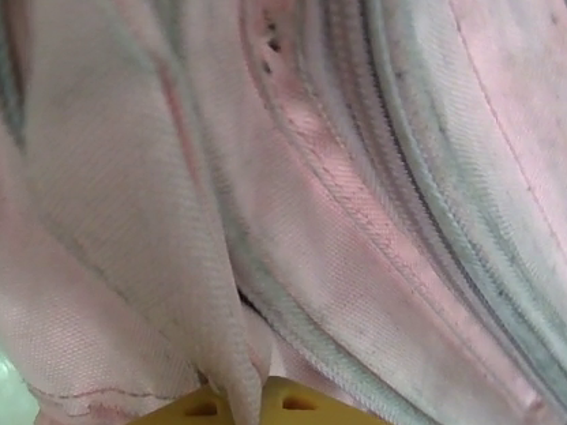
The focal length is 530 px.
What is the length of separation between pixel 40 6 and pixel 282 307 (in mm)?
74

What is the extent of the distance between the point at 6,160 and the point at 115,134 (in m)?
0.023

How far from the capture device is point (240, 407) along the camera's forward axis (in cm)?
7.7

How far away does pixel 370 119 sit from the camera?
0.389 feet

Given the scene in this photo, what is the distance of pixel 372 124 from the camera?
0.119 m

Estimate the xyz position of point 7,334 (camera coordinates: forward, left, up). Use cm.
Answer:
(10.0, 5.4, -2.4)

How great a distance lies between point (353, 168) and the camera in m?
0.123

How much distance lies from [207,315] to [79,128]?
37 millimetres

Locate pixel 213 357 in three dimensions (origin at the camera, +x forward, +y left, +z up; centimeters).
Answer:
(8.1, 1.1, -2.2)

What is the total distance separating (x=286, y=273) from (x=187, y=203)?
0.127 feet

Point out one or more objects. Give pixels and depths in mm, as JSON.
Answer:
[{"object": "bag", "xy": [386, 172], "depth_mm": 125}]

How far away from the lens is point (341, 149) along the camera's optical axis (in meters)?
0.120

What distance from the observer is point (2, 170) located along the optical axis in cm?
9.1

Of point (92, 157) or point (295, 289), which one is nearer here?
point (92, 157)

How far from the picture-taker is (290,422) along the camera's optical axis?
7.5 centimetres

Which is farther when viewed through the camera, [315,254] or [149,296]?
[315,254]

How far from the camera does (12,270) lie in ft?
0.319

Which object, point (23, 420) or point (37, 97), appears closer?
point (37, 97)
